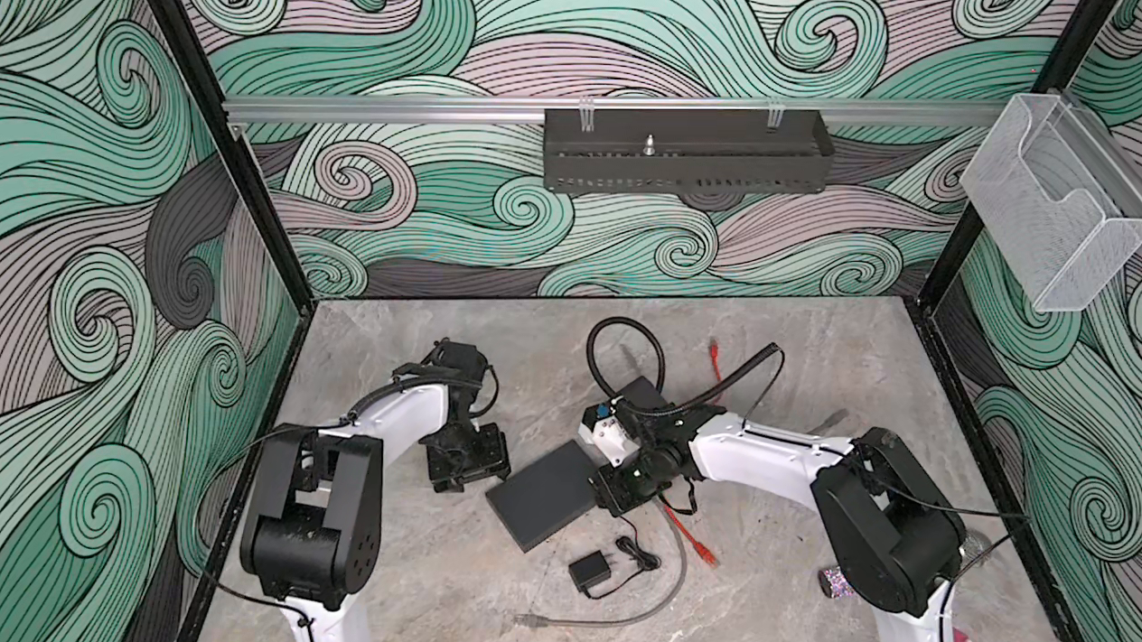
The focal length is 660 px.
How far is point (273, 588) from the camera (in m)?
0.530
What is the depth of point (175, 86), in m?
0.910
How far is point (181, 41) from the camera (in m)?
0.887
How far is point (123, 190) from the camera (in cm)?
80.1
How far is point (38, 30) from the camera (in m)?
0.679
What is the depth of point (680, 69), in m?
0.957
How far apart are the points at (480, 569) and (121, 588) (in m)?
0.430
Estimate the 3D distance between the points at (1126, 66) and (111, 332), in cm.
130.4
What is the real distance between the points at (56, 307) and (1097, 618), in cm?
132.6
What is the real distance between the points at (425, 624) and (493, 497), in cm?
18.9
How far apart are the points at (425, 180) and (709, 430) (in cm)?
66.5
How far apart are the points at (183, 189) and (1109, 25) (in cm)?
127.9
